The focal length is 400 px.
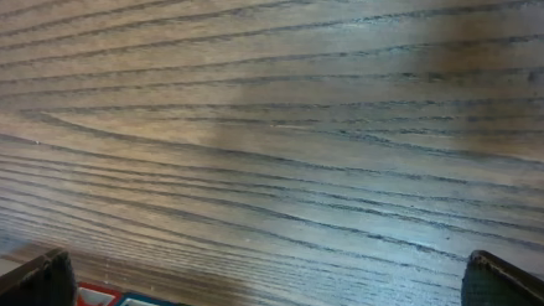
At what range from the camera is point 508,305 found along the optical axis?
80mm

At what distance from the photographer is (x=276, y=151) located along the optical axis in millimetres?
140

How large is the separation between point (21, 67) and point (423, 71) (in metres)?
0.160

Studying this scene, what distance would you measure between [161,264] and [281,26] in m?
0.119

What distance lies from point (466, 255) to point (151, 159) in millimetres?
118

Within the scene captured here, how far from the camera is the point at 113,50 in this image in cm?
14.8

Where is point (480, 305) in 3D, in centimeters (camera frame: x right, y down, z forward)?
(4.6, 3.3, 9.1)

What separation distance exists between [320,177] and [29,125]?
134 millimetres

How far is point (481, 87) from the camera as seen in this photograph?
111 millimetres

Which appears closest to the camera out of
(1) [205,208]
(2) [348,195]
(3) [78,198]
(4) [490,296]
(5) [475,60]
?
(4) [490,296]

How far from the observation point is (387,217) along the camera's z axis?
136 mm

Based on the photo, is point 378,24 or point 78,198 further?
point 78,198

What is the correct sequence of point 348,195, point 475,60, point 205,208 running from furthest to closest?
point 205,208, point 348,195, point 475,60

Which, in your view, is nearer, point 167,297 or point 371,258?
point 371,258

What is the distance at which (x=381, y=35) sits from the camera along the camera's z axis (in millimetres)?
114

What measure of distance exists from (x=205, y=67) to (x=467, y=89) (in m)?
0.083

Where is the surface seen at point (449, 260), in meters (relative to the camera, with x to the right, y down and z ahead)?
(0.058, 0.035, 0.134)

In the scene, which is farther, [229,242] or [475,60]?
[229,242]

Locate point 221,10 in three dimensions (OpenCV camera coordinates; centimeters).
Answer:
(-1.7, -4.6, 12.8)

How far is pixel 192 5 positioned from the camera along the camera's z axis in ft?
0.428

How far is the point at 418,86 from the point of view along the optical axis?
0.116m

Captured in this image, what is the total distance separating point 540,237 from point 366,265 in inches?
2.14

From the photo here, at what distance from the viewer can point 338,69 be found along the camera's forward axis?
122 mm
